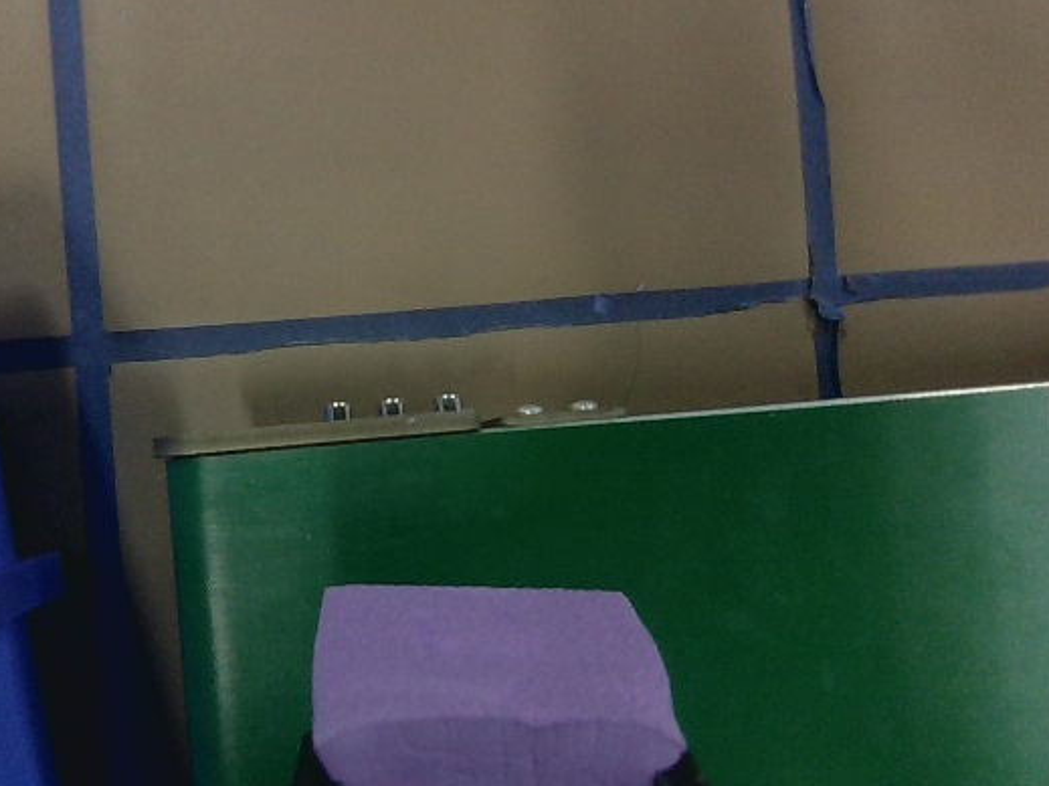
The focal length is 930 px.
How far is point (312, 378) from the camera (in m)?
0.30
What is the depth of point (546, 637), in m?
0.15
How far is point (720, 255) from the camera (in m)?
0.31
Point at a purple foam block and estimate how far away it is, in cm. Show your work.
Location: (498, 730)
Endpoints: (322, 758), (676, 758)
Apparent size = 676 − 322 = 354 px
Real size ≈ 5.1 cm
Depth = focal length × real size / apparent size = 930 × 5.1 / 354 = 13.4 cm
